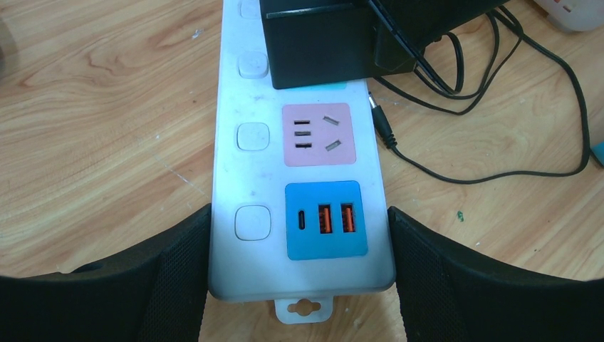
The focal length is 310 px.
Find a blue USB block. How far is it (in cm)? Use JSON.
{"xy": [323, 204], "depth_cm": 13.5}
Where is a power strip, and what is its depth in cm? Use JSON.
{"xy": [300, 247], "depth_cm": 12.8}
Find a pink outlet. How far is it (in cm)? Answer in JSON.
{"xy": [318, 124], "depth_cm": 14.8}
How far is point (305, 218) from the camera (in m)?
0.132
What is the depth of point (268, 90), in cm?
15.4
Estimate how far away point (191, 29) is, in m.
0.212
